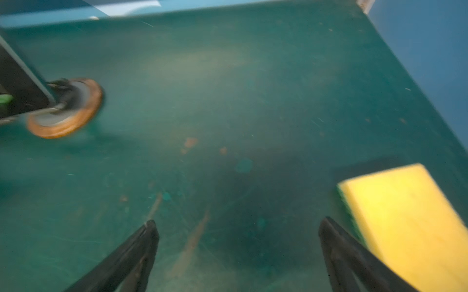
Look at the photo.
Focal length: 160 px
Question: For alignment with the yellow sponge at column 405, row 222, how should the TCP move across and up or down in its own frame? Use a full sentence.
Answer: In the end effector's frame, pointing the fingers straight at the yellow sponge at column 405, row 222 calls for a shift of 13.6 cm right and 2.9 cm down.

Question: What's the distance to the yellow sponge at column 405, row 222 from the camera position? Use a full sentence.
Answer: The estimated depth of the yellow sponge at column 405, row 222 from the camera is 12.9 cm.

